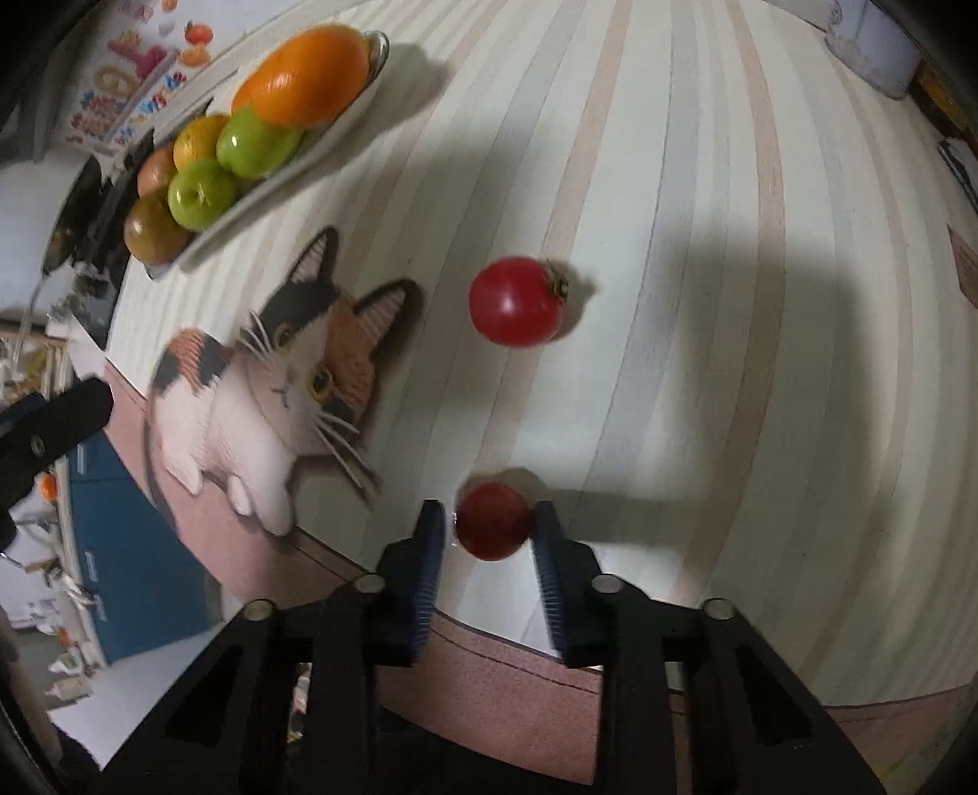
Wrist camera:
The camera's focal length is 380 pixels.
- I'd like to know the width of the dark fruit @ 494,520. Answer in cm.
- 2.4 cm.
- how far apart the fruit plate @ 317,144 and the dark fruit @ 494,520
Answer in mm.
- 201 mm.
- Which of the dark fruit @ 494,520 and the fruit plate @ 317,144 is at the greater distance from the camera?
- The fruit plate.
